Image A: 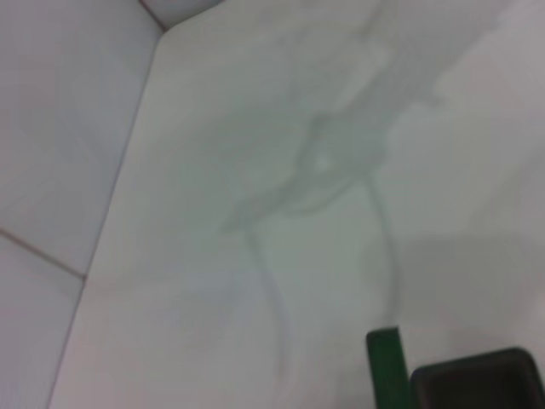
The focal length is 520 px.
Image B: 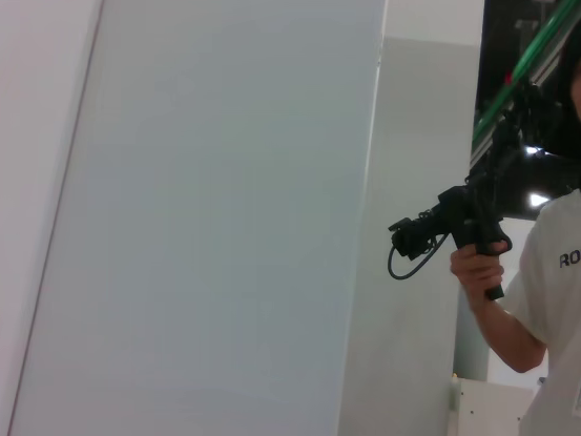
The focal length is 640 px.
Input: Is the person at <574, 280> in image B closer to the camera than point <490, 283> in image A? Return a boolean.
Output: false
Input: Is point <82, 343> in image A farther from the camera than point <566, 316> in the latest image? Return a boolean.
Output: false
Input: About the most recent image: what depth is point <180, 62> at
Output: 857 mm
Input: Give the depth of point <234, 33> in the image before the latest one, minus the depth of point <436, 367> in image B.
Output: -1213 mm
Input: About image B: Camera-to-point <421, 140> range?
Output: 1911 mm
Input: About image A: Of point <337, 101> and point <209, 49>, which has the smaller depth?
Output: point <337, 101>
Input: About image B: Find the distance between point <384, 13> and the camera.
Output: 877 mm
